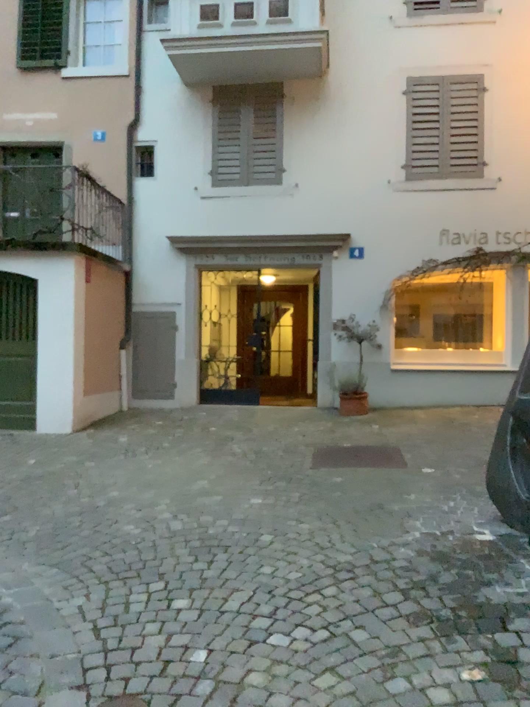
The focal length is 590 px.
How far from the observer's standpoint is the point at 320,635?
2475 millimetres

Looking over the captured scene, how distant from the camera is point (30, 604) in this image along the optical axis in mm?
2920

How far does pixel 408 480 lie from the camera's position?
4582 mm

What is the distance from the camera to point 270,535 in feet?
11.9

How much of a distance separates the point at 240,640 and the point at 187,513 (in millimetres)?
1705

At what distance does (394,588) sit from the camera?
282cm

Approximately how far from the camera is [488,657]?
2234 millimetres

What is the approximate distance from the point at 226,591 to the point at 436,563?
3.56ft

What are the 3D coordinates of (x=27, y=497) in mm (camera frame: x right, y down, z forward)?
(-1846, 1182, 4605)

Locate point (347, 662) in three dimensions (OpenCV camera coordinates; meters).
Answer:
(0.32, 1.22, 2.28)

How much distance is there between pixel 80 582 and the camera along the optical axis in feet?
10.3

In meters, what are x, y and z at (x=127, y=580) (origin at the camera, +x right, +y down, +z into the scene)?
(-0.73, 1.25, 3.15)

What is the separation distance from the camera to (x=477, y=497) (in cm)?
405

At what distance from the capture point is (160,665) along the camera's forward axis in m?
2.37
